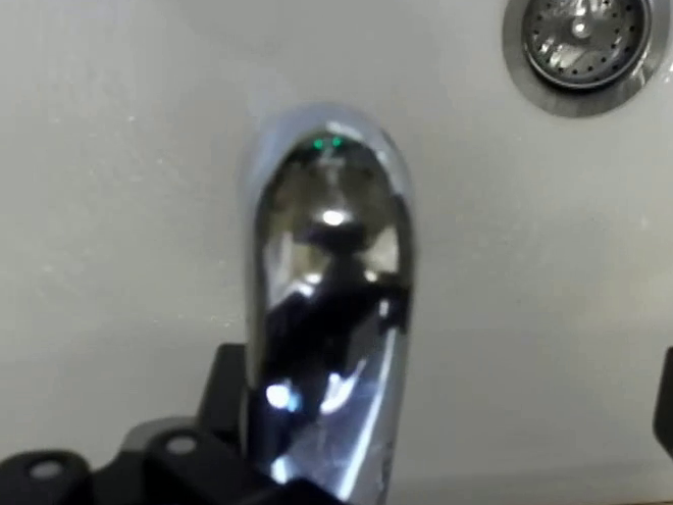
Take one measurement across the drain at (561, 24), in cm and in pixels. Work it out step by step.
Real span ≈ 10.8 cm
Edge pixels: (504, 24), (669, 24)
Span in pixels = 669 - 504 = 165 px
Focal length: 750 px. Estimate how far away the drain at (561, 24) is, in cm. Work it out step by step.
Depth = focal length × real span / span in pixels = 750 × 10.8 / 165 = 49.1 cm
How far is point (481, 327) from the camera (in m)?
0.528
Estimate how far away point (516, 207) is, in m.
0.511
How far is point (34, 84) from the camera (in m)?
0.455
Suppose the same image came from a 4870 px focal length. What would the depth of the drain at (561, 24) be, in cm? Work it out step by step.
Depth = focal length × real span / span in pixels = 4870 × 10.8 / 165 = 318.8 cm
